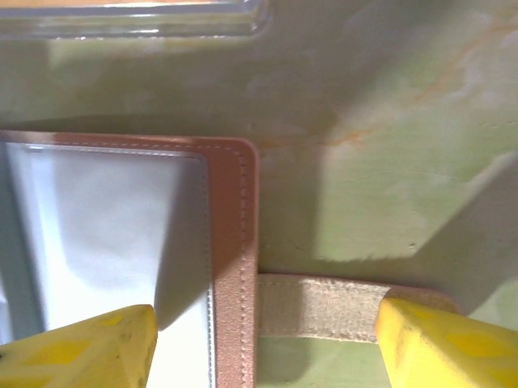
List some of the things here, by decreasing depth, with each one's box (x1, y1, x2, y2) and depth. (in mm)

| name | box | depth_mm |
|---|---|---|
| brown leather wallet | [0, 131, 257, 388] | 93 |
| clear plastic case | [0, 0, 270, 39] | 86 |

